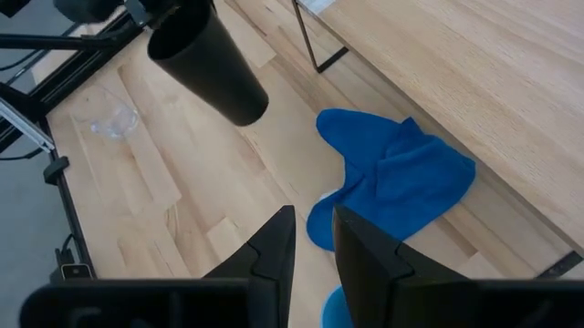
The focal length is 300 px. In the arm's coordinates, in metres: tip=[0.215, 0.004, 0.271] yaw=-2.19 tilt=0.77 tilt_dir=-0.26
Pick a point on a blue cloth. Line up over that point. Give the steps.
Blue cloth: pixel (408, 173)
Where the gripper would land: (372, 257)
Error right in the image ~ 0.053 m
Error up in the image ~ 0.097 m
Image right, in the arm's axes = (cos(yaw), sin(yaw)) = (cos(-2.19), sin(-2.19)) = (-0.580, -0.814)
Image up, in the arm's axes = (-sin(yaw), cos(yaw)) = (0.814, -0.580)
Move = error right * image right + error up * image up = 0.053 * (-0.580, -0.814) + 0.097 * (0.814, -0.580) = (0.048, -0.099) m
Goal = tip + move = (0.215, 0.004) + (0.048, -0.099) = (0.263, -0.095) m
Length of the move = sqrt(0.048**2 + (-0.099)**2) = 0.110 m
Lined up before the move (within 0.02 m)? 0.110 >= 0.02, so no
